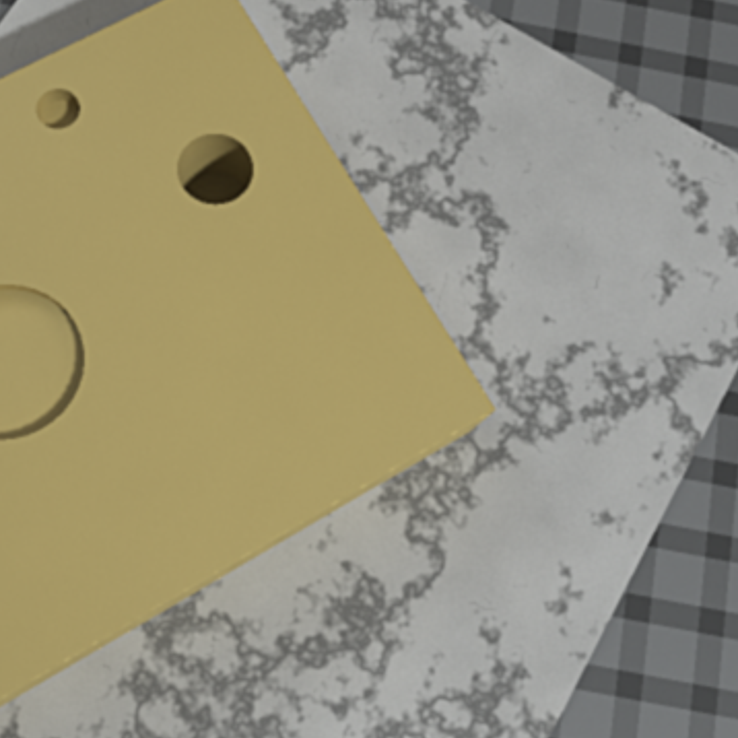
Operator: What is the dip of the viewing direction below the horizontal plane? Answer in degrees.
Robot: 75
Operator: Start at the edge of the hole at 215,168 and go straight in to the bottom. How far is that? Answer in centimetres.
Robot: 2.6
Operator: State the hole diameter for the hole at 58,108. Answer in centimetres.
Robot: 1.2
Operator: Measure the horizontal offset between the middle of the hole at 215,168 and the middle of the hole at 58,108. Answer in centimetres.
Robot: 4.7
